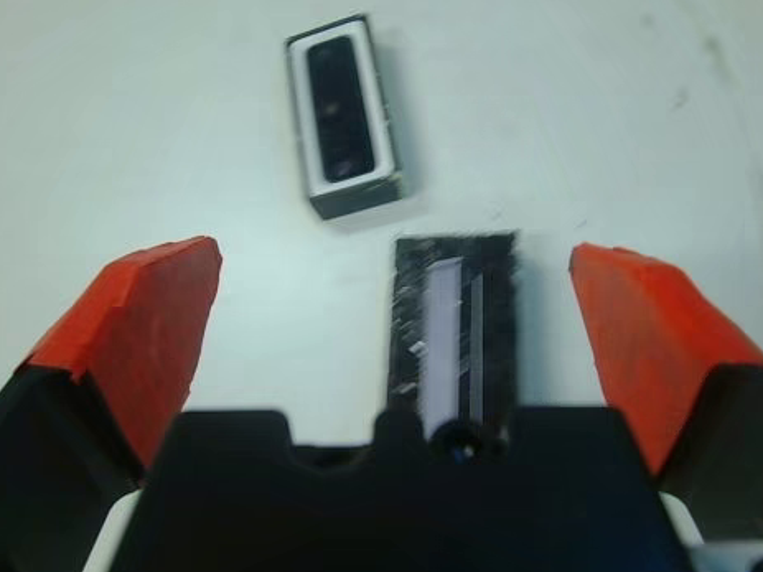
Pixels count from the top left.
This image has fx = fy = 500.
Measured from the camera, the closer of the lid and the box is the lid.
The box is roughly 4.7 centimeters across.
